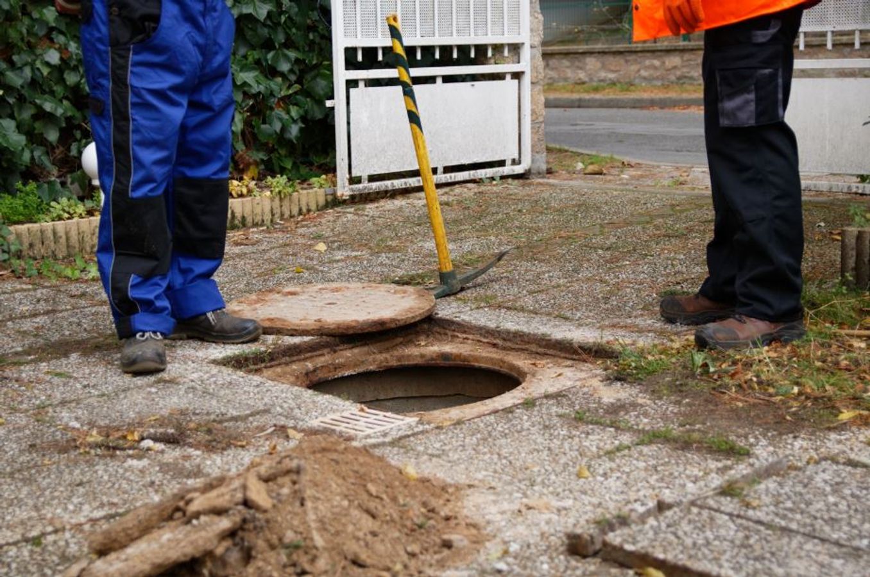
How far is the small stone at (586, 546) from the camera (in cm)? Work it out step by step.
Edges: (566, 544), (602, 544)
Real span ~ 7.2 cm
Apparent span = 602 - 566 = 36 px
Focal length ~ 1180 px
Depth = focal length * real span / apparent span = 1180 * 7.2 / 36 = 236.0 cm
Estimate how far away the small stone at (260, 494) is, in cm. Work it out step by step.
Edges: (248, 472), (265, 511)
Real span ~ 8.0 cm
Apparent span = sqrt((265 - 248)**2 + (511 - 472)**2) = 43 px
Depth = focal length * real span / apparent span = 1180 * 8.0 / 43 = 219.5 cm
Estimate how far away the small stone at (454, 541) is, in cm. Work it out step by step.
Edges: (441, 543), (468, 542)
Real span ~ 5.5 cm
Apparent span = sqrt((468 - 441)**2 + (543 - 542)**2) = 27 px
Depth = focal length * real span / apparent span = 1180 * 5.5 / 27 = 240.4 cm
